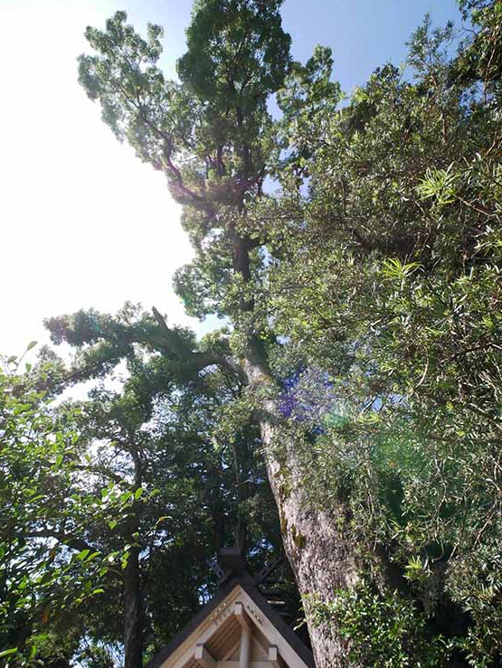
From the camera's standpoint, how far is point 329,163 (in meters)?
4.27

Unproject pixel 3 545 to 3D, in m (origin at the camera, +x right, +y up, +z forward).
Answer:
(-1.04, -0.89, 1.62)

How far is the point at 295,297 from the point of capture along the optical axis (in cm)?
409

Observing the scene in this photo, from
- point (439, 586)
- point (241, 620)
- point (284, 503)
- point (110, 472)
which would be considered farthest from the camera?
point (110, 472)

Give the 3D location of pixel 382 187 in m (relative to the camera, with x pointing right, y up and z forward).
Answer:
(1.30, 1.45, 3.91)

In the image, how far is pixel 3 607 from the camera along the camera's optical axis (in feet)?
5.30

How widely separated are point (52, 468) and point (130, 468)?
8.56 metres

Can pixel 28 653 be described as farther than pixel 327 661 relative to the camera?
No

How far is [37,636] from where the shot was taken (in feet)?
5.61

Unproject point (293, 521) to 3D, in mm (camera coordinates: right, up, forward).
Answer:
(491, -2165, 4445)

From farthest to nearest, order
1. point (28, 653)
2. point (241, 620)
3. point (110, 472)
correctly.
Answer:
point (110, 472) → point (241, 620) → point (28, 653)

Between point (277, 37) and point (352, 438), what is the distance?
1207 cm

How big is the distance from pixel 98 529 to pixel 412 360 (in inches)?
285

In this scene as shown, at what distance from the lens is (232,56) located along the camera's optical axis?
1088cm

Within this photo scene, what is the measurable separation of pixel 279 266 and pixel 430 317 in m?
3.49

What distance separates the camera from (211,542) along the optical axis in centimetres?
1029

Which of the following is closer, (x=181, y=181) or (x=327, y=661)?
(x=327, y=661)

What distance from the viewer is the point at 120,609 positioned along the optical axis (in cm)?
935

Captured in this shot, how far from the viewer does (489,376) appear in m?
2.22

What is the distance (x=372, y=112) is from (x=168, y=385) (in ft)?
28.5

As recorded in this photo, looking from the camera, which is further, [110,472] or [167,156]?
[167,156]

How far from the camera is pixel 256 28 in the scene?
10834mm

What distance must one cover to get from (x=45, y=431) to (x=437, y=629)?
12.1ft
